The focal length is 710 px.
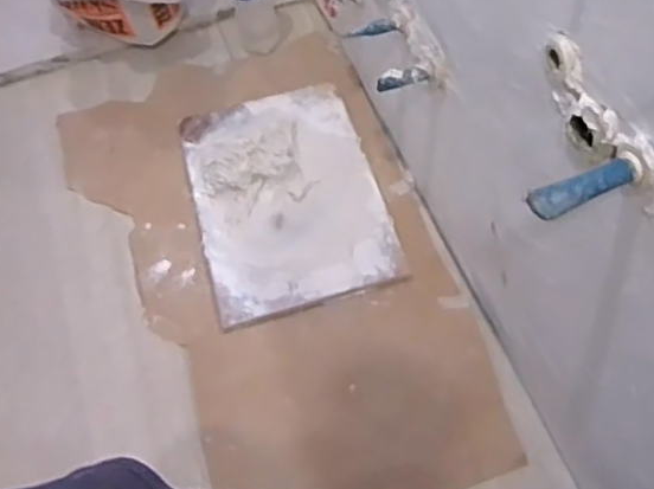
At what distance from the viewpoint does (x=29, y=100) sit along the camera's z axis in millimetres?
1295

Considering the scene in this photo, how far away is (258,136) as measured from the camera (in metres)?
1.175

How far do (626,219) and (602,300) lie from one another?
12.8 cm

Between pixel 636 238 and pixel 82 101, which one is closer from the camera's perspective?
pixel 636 238

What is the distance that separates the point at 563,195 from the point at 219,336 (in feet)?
2.112

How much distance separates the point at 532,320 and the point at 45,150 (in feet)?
2.852

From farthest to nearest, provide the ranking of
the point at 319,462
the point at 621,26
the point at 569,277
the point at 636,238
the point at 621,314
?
the point at 319,462
the point at 569,277
the point at 621,314
the point at 636,238
the point at 621,26

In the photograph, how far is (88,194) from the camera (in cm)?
120.6

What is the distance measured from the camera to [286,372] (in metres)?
1.006

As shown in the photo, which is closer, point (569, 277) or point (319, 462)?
point (569, 277)

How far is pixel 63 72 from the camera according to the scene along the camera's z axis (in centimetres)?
131.4

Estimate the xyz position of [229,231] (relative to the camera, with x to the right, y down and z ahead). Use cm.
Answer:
(-15.4, -2.5, 112.8)

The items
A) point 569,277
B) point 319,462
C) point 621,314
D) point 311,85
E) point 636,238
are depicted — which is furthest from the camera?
point 311,85

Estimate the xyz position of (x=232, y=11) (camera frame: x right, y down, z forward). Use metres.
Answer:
(-0.180, -0.449, 1.317)

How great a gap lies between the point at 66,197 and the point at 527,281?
2.533 ft

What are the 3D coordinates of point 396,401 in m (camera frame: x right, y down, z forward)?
(0.095, 0.210, 0.997)

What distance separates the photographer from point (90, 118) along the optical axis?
127.5 centimetres

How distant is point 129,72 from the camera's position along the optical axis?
1.316 metres

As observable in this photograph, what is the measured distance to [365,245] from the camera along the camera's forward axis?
1.108 meters

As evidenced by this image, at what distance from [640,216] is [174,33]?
3.318 ft

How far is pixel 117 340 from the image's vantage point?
109.4 centimetres

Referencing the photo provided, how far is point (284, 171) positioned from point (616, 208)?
62.0 centimetres

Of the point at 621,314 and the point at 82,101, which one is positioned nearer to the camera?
the point at 621,314
